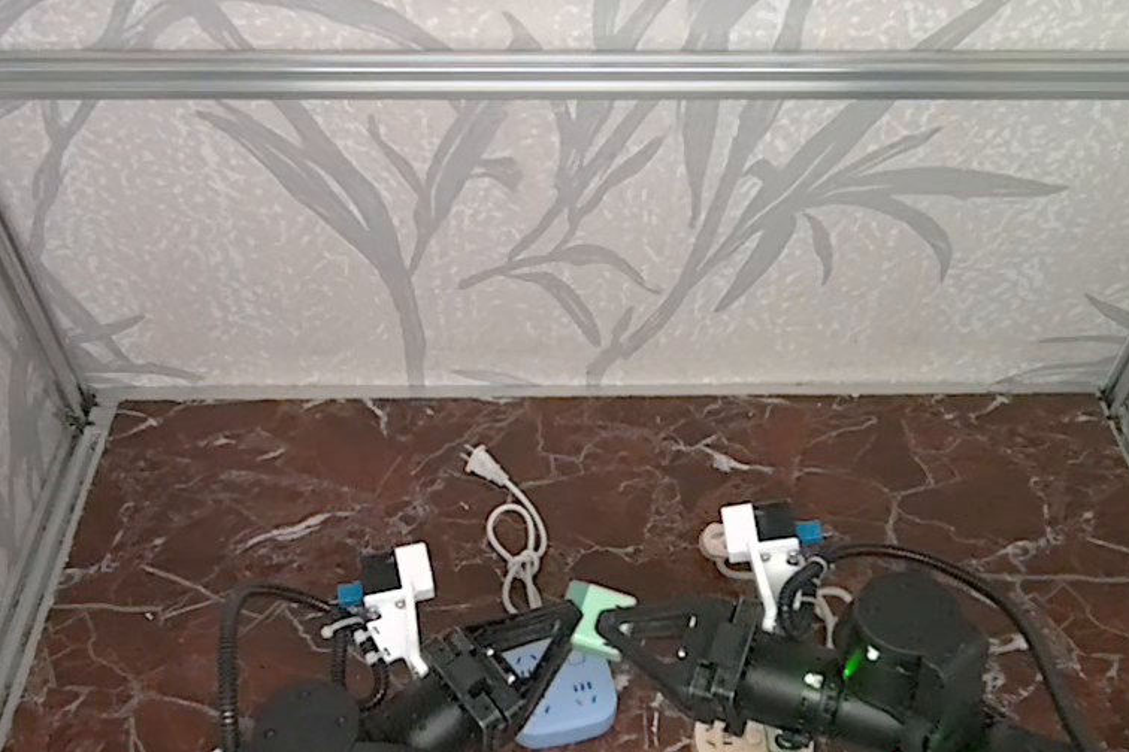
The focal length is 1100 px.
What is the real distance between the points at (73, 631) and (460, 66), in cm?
63.6
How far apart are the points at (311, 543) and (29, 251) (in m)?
0.412
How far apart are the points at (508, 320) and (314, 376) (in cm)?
24.3
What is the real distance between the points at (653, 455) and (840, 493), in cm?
20.1
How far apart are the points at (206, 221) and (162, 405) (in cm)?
24.1
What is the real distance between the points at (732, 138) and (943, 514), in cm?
44.2
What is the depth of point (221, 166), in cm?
105.7
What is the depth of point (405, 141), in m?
1.046
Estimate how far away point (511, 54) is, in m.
0.973
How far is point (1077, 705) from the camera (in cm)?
99.6
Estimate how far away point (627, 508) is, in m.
1.144
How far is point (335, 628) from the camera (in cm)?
70.6
